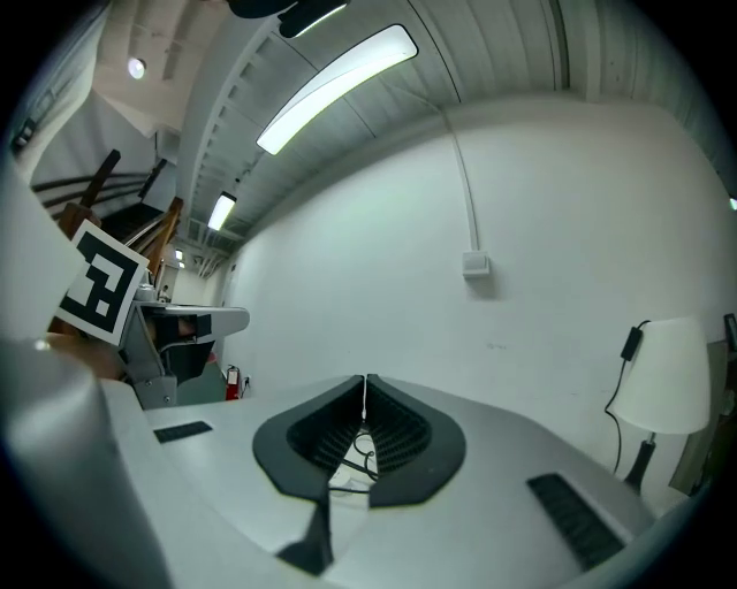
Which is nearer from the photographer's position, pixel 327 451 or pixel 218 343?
pixel 327 451

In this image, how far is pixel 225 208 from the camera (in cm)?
180.9

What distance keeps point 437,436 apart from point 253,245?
302.4 cm

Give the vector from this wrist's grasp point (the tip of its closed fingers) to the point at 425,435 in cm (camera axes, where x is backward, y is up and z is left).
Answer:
(5.0, -0.4, -2.9)

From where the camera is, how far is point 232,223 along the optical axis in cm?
270.2

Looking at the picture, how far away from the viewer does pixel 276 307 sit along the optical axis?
1.342 metres

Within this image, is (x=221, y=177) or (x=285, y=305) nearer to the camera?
(x=285, y=305)

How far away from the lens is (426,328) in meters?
0.610

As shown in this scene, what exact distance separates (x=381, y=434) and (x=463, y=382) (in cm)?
54.2

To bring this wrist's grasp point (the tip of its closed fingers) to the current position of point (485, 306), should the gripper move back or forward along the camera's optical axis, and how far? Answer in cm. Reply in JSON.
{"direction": "forward", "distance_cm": 40.1}

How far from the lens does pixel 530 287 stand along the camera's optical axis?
43.3 centimetres

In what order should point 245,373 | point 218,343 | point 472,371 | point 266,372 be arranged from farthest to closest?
point 218,343 → point 245,373 → point 266,372 → point 472,371

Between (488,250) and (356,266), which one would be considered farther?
(356,266)

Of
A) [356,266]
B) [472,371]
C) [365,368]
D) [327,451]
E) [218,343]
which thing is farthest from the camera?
[218,343]

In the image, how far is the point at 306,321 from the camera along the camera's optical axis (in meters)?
1.044

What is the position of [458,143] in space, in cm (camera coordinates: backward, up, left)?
(-69.9, 79.7, -47.9)

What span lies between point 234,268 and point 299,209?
93.41 inches

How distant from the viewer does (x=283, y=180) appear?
1760 millimetres

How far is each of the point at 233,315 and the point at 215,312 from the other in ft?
0.090

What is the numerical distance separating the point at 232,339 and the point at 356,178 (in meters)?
2.523

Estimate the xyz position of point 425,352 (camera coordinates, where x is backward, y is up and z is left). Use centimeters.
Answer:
(-58.9, -21.4, -20.1)

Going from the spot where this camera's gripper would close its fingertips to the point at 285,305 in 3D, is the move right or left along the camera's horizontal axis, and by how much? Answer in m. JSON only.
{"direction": "left", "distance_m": 0.637}

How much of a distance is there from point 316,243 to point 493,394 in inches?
50.57

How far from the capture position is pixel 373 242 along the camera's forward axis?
873mm

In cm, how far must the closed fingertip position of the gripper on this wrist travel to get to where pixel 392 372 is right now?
60.4

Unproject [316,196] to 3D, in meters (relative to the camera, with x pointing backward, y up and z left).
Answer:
(-1.453, 0.889, 0.486)

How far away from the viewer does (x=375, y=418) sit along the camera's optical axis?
0.295ft
